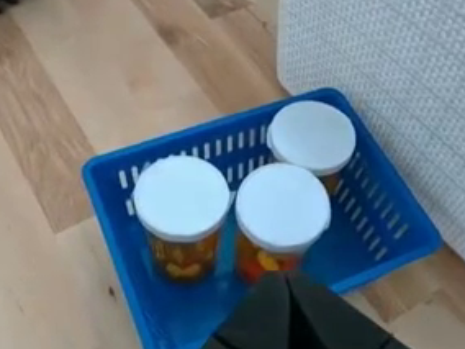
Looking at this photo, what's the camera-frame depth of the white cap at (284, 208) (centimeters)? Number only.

25.4

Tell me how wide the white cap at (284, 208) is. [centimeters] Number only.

4.5

